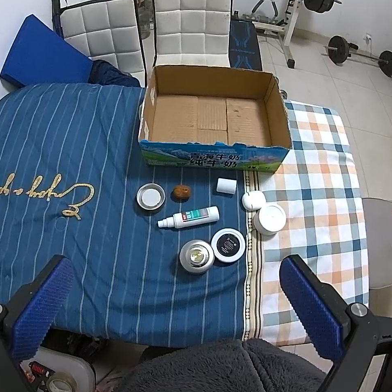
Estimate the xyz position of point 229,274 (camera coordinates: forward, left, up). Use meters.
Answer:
(0.499, -0.070, -0.164)

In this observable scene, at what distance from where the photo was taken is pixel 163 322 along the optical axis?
44.8cm

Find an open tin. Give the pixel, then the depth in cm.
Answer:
(150, 196), 53.9 cm

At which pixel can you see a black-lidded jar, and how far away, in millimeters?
[229, 243], 502 millimeters

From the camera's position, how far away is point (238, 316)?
462mm

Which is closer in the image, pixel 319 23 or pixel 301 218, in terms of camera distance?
pixel 301 218

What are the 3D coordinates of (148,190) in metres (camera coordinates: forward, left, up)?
(0.543, 0.105, 0.011)

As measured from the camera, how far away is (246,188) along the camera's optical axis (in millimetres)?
577

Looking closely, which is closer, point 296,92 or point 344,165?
point 344,165

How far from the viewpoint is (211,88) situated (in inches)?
25.51

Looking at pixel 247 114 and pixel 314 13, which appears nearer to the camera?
pixel 247 114

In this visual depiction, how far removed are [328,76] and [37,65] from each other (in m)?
2.147

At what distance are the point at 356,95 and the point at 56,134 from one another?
7.346ft

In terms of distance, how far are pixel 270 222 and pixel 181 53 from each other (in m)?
1.070

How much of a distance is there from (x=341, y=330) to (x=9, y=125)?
81.2cm

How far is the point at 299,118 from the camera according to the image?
2.208 ft

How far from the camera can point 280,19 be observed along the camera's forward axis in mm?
1774

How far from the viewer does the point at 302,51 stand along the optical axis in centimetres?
189.2

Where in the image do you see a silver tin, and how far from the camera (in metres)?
(196,257), 0.464 metres

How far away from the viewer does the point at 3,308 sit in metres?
0.064

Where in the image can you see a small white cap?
[226, 186]

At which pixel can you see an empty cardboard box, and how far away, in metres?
[214, 117], 0.645 metres

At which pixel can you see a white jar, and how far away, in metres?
(271,219), 0.519 metres
